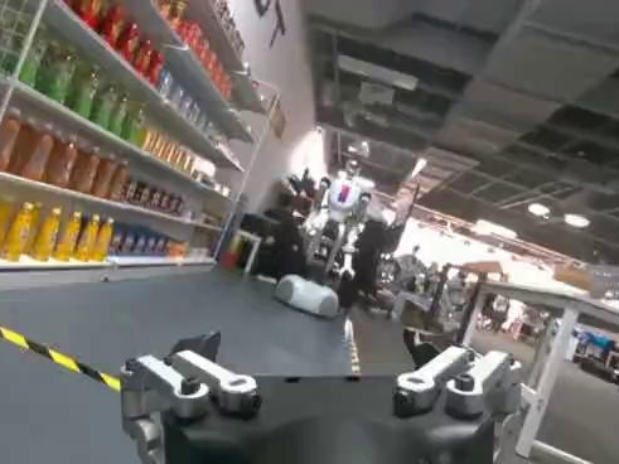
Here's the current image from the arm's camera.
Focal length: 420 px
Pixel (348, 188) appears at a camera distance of 395.5 centimetres.
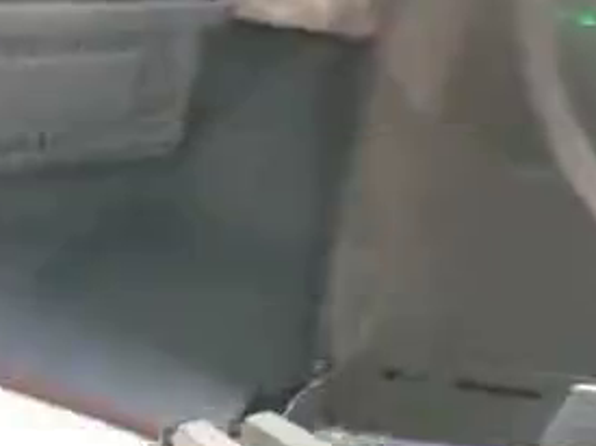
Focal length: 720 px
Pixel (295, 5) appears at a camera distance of 126.2 centimetres.
